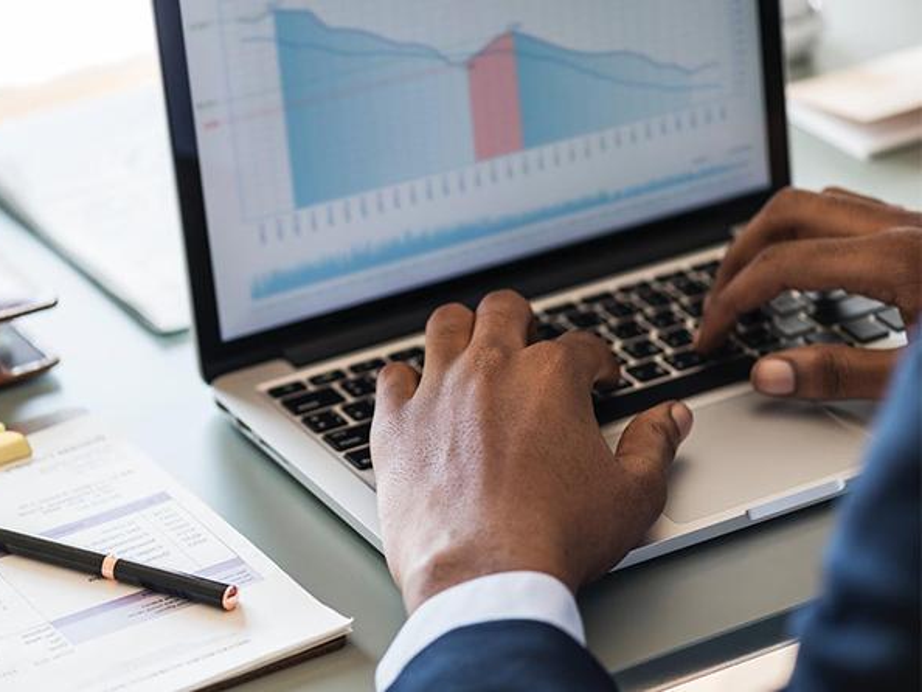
Prompt: From where this photo was taken, how far away is the black pen in m?
Response: 1.059 metres.

Prompt: In three-dimensional space, how far apart are the black pen @ (103, 565) and the laptop keyboard @ (635, 345) in m?
Response: 0.275 metres.

Prompt: Tell me the distance from the viewpoint to the laptop keyboard. Measure in m.
Response: 1.198 metres.

Prompt: More than 2 metres between the camera and the spot at pixel (789, 235)? True or false?
Response: False.

Prompt: Give me the range from the camera to the spot at pixel (438, 101). Measure in m.
Response: 1.218 metres.

Prompt: Give me the depth of the spot at pixel (766, 484). Measure in m.
Response: 1.091 metres.

Prompt: At what distance from the camera does the spot at pixel (219, 190) appear in m?
Response: 1.175 metres.

Prompt: Please compute the straight-line distance between the spot at pixel (219, 190) and the spot at pixel (789, 235). Measure in m.
Response: 0.258 metres.

